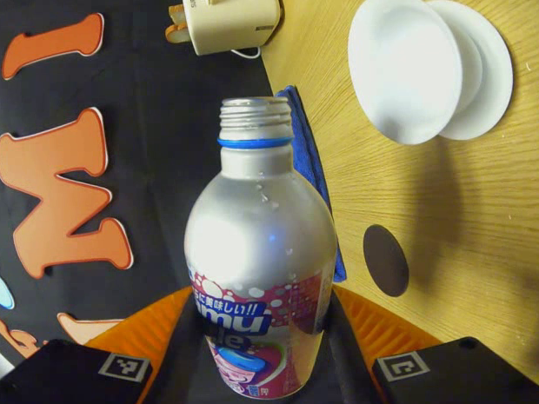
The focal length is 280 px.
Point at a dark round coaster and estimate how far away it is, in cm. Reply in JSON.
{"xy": [380, 261], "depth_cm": 25.8}
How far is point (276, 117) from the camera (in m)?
0.094
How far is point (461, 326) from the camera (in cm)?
12.9
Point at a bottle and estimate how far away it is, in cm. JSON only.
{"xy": [260, 231], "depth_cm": 8.9}
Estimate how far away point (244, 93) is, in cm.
55.3
